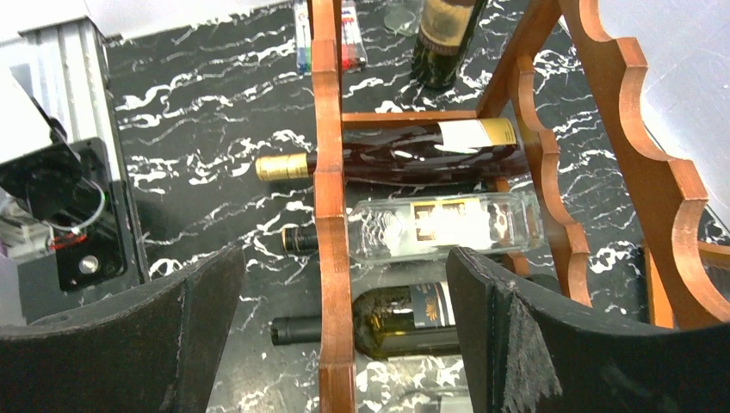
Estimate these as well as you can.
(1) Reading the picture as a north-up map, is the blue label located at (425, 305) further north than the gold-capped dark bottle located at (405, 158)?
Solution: no
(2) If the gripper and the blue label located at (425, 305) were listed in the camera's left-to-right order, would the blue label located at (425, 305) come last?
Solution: yes
